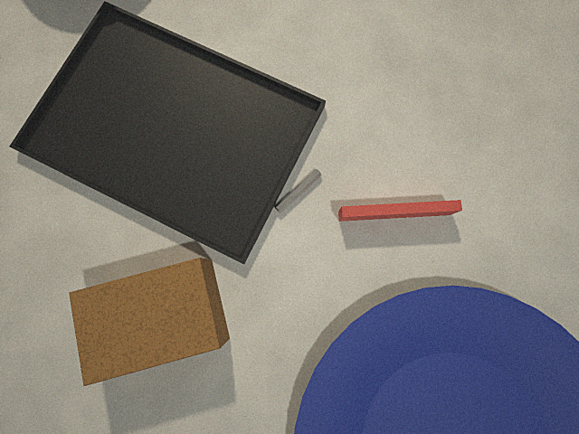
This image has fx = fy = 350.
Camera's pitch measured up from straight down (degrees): 10°
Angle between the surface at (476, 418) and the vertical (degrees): 90°
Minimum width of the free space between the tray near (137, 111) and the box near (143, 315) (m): 0.009 m
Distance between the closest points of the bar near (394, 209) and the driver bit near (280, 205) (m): 0.034 m
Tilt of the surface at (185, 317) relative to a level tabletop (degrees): 0°
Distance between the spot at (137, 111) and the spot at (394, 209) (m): 0.252 m
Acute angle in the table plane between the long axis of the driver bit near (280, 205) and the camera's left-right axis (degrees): 43°
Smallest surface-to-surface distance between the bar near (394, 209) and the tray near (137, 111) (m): 0.054 m
